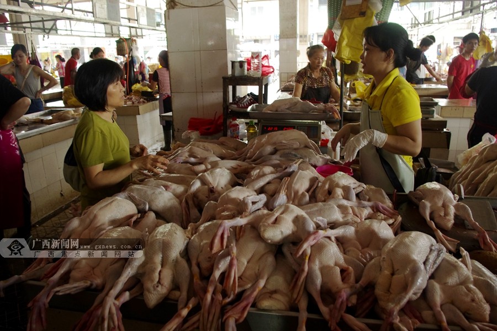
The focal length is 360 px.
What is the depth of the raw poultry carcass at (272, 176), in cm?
217.4
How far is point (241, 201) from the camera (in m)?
1.76
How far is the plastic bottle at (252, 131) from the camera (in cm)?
386.1
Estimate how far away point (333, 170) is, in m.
2.51
